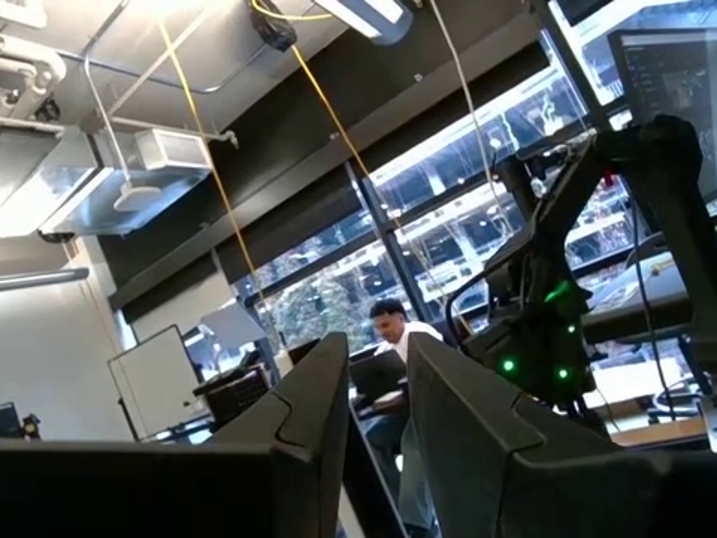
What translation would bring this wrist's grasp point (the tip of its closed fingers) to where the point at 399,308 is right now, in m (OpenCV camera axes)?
(0.245, 0.224, 2.903)

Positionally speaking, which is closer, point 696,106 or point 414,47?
point 696,106

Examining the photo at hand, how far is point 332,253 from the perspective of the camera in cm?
356.9

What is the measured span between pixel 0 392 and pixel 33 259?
42.79 inches

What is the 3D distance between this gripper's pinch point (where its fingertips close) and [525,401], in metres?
0.042

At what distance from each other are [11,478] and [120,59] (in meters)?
2.823

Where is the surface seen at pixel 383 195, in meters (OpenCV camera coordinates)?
(0.165, -0.518, 3.424)

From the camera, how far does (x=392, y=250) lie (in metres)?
3.410

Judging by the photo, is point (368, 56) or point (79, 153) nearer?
point (79, 153)

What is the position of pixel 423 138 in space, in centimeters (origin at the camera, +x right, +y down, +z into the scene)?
(41.5, -85.0, 319.6)

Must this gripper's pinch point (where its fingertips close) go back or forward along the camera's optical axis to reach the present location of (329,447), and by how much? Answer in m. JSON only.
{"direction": "back", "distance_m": 0.046}

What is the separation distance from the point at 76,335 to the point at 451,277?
318.7cm

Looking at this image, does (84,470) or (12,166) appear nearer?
(84,470)

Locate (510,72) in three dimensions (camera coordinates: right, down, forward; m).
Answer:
(0.917, -1.197, 3.025)

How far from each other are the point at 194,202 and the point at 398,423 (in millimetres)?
2353

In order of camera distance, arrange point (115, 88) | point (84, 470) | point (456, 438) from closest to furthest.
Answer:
point (84, 470)
point (456, 438)
point (115, 88)

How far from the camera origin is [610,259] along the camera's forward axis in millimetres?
2961

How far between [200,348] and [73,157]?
165.3 centimetres

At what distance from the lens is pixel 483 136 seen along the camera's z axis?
10.286 feet

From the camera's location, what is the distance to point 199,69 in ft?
8.870

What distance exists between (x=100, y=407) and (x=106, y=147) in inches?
94.60

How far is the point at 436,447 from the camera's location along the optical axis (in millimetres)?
84

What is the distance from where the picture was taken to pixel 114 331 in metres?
4.307

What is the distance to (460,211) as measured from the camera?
10.643 ft

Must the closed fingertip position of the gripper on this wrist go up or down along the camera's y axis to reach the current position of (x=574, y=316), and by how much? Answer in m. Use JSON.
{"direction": "down", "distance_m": 0.030}

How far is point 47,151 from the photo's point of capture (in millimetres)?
2325

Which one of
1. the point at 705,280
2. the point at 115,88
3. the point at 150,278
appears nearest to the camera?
the point at 705,280
